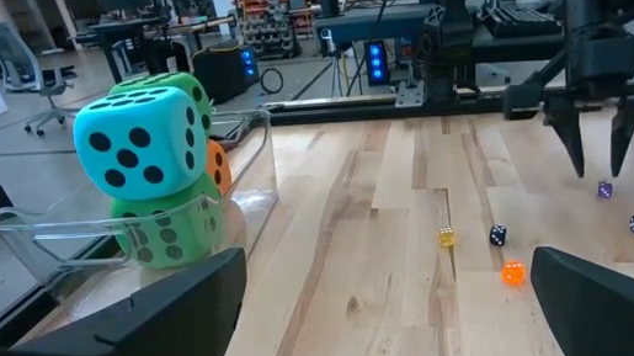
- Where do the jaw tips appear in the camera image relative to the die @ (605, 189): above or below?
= below
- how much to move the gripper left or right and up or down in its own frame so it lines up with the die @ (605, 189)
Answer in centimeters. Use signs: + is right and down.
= [25.6, 8.6]
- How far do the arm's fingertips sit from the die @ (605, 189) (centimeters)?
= 40.7
